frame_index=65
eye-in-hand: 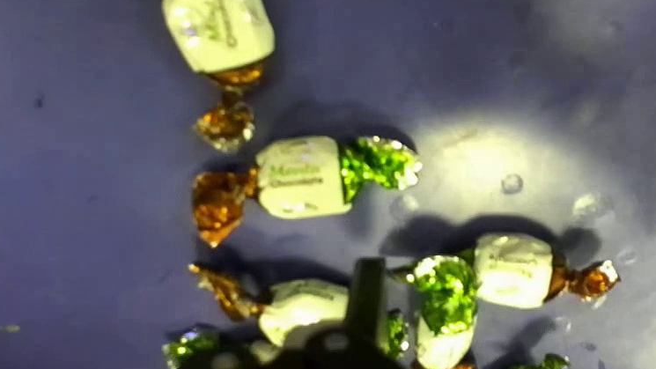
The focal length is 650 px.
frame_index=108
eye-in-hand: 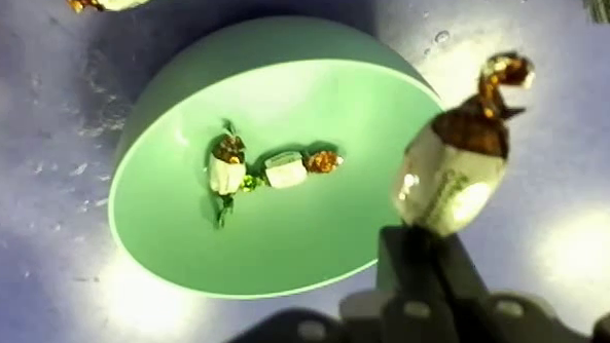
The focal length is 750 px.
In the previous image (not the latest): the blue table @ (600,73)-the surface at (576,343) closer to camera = The blue table @ (600,73)
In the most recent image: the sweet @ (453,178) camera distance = 0.147 m
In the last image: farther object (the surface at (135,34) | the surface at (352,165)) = The surface at (352,165)
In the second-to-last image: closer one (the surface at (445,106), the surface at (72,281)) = The surface at (445,106)
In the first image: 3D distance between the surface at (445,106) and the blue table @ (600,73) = 0.040 m
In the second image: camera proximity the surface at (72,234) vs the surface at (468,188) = The surface at (468,188)
